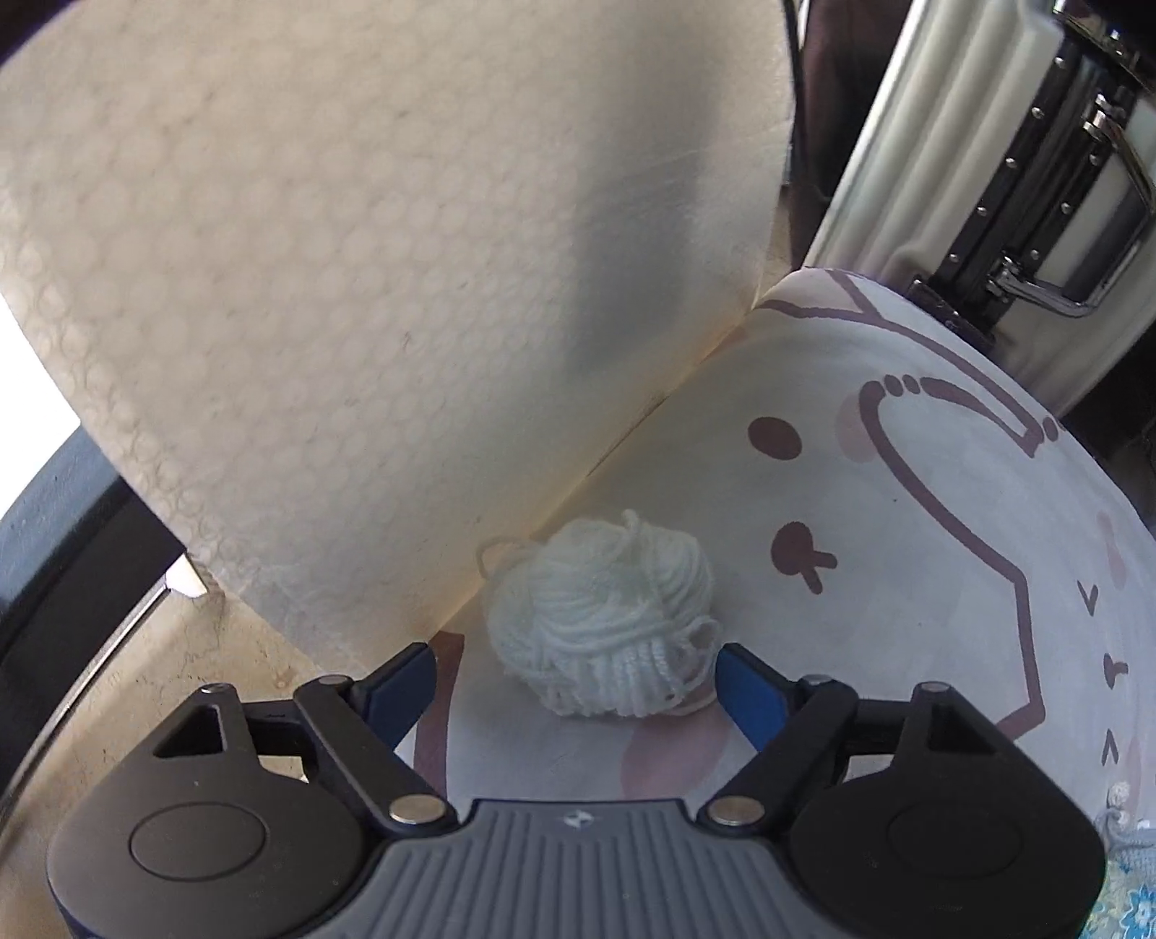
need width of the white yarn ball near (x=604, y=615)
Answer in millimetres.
66 millimetres
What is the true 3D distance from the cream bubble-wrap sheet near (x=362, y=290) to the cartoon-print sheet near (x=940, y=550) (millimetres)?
239 millimetres
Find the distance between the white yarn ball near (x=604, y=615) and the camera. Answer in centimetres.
13.2 centimetres
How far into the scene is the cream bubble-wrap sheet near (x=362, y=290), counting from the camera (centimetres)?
9.4 centimetres
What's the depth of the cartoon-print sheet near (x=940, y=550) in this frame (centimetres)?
20.1 centimetres
